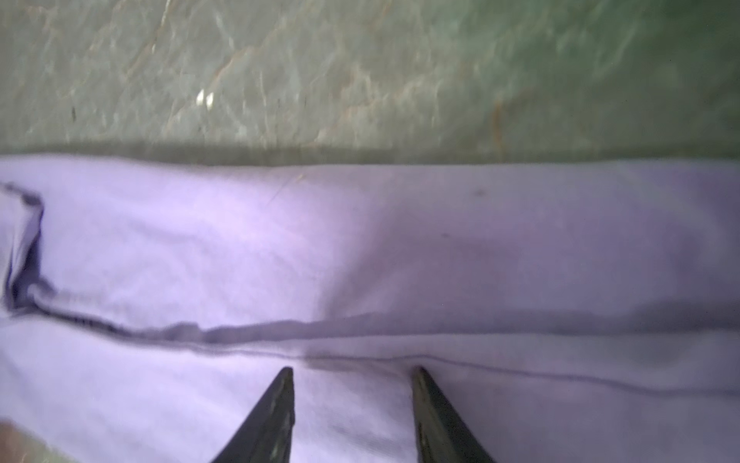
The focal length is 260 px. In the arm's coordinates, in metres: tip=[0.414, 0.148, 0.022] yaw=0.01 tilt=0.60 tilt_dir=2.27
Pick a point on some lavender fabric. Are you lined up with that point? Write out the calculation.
Lavender fabric: pixel (360, 248)
Where the gripper would land if lowered straight down: (361, 365)
Offset right in the picture ≈ -0.001 m
Offset up in the picture ≈ 0.044 m
Picture right, in the arm's axes = (cos(yaw), sin(yaw)) = (cos(0.01), sin(0.01)) = (1.000, 0.010)
Picture up, in the arm's axes = (-sin(yaw), cos(yaw)) = (-0.010, 1.000)
Move = offset right * picture right + offset up * picture up = -0.001 * (1.000, 0.010) + 0.044 * (-0.010, 1.000) = (-0.001, 0.044) m
Goal = tip + move = (0.414, 0.148) + (-0.001, 0.044) = (0.413, 0.192) m
Length of the move = sqrt((-0.001)^2 + 0.044^2) = 0.044 m
Lined up (within 0.02 m)? 0.044 >= 0.02, so no
